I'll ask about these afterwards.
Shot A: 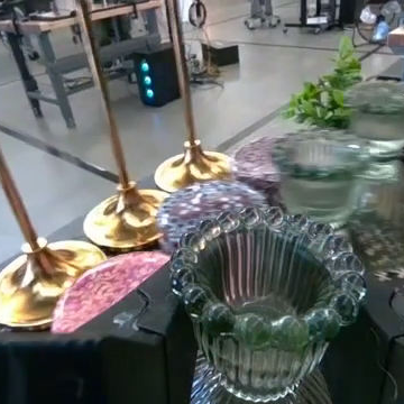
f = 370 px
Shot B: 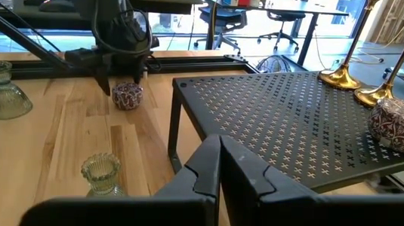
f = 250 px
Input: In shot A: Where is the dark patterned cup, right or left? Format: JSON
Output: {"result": "right"}
